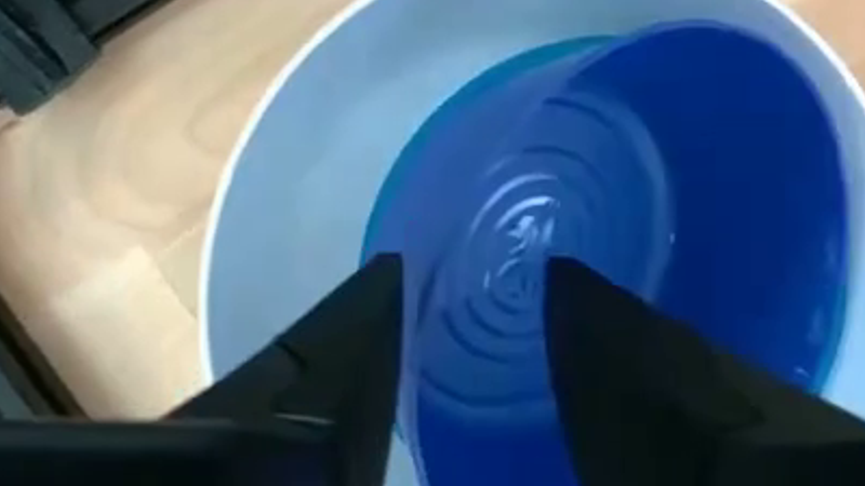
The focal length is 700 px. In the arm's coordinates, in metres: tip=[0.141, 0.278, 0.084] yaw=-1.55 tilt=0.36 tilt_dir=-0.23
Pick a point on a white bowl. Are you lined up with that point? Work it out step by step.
White bowl: pixel (267, 167)
Spot straight below the gripper: (412, 226)
Error right in the picture ≈ -0.038 m
Error up in the picture ≈ 0.018 m
Picture right, in the arm's axes = (cos(yaw), sin(yaw)) = (cos(-1.55), sin(-1.55)) = (0.021, -1.000)
Picture up, in the arm's axes = (-sin(yaw), cos(yaw)) = (1.000, 0.021)
Move = error right × picture right + error up × picture up = -0.038 × (0.021, -1.000) + 0.018 × (1.000, 0.021) = (0.017, 0.038) m
Target = tip + move = (0.141, 0.278) + (0.017, 0.038) = (0.158, 0.316) m
Length of the move = √(0.017² + 0.038²) = 0.042 m
Lined up (within 0.02 m)? 0.042 ≥ 0.02, so no
